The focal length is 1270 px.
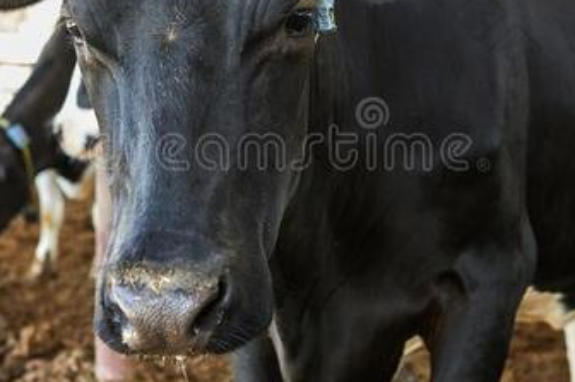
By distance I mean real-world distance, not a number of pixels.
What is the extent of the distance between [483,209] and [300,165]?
1.84 ft

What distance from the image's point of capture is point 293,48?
2.38 meters

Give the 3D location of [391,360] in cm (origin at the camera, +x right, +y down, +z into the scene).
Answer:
(25, 40, 304)

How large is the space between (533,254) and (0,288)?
459 centimetres

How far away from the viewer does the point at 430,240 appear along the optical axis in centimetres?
290

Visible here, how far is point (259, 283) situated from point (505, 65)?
1.14 meters

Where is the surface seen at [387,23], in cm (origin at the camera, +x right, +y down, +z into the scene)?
(24, -39, 297)

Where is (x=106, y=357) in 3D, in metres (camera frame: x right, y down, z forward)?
(-0.70, 0.64, 4.94)

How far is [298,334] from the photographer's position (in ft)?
9.75

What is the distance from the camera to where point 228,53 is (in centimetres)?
225

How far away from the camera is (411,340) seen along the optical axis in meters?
3.23

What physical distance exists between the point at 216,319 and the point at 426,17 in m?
1.21

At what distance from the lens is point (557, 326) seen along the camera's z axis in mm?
4154

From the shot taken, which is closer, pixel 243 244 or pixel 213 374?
pixel 243 244

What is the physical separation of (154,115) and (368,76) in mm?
826

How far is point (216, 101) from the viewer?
2.23 m

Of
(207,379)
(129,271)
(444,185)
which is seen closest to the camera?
(129,271)

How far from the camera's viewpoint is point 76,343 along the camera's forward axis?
5678mm

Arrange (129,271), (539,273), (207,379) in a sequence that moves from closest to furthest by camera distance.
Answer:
(129,271)
(539,273)
(207,379)

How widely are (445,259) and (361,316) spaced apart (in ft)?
0.77

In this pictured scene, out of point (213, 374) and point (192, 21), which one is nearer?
point (192, 21)

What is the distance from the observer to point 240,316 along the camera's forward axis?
6.97ft

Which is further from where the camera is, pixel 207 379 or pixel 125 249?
pixel 207 379
